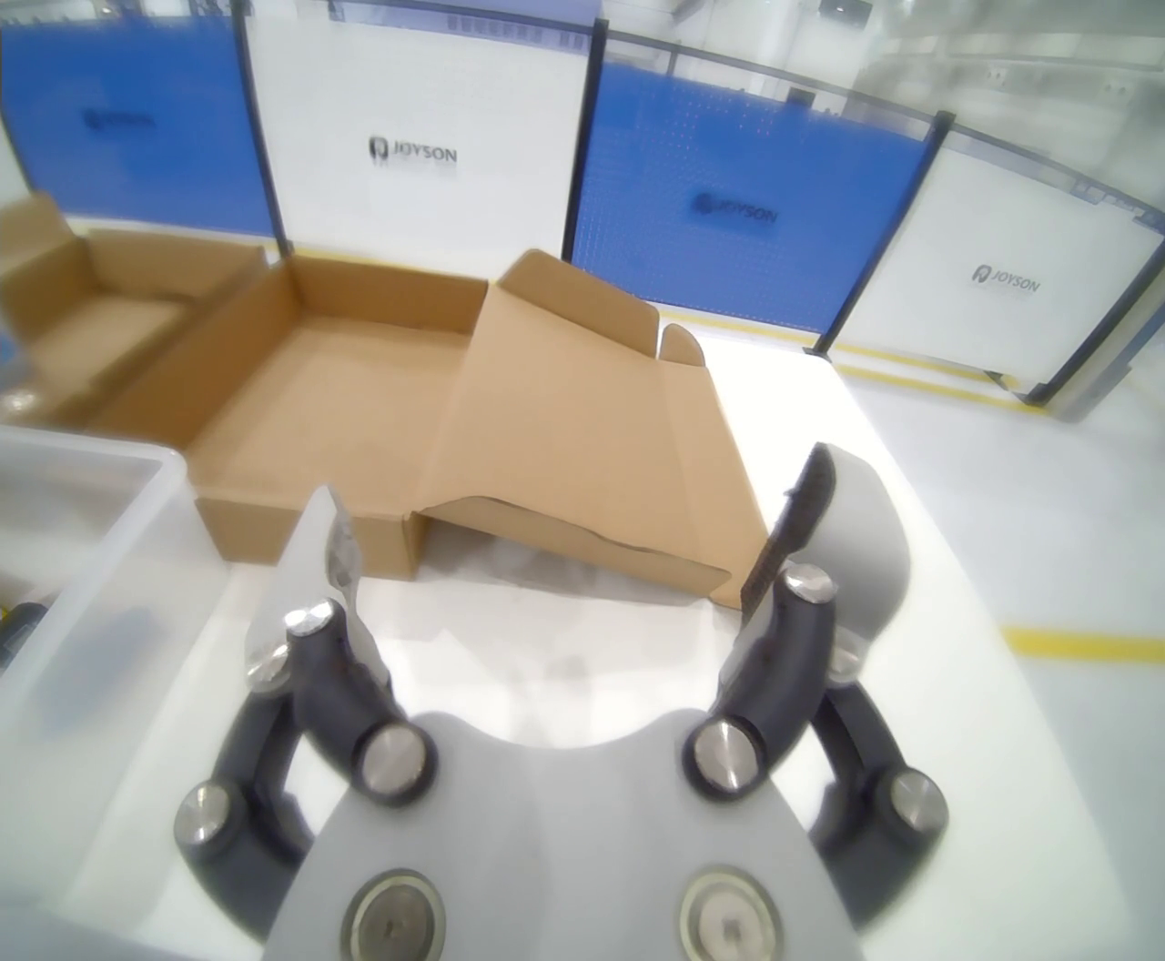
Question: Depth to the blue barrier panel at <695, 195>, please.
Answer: 199.1 cm

